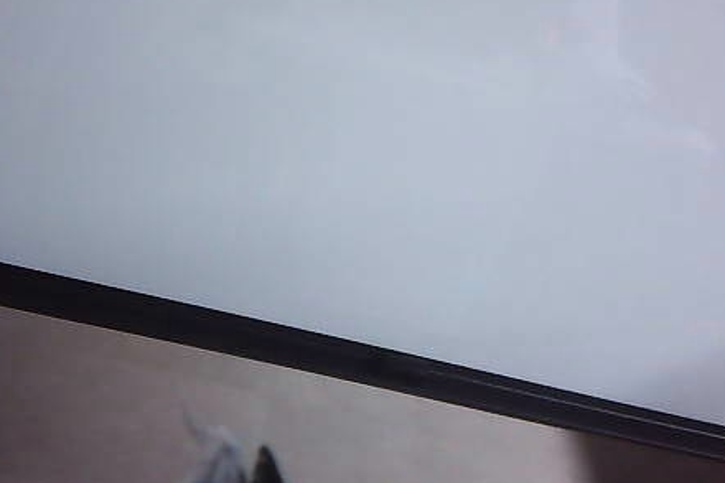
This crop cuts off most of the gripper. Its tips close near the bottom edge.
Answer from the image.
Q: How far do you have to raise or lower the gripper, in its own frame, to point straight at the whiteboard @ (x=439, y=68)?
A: Down by 8.0 centimetres
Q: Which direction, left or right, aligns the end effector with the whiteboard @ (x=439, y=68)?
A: Right
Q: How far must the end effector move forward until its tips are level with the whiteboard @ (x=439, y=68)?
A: 35.7 centimetres
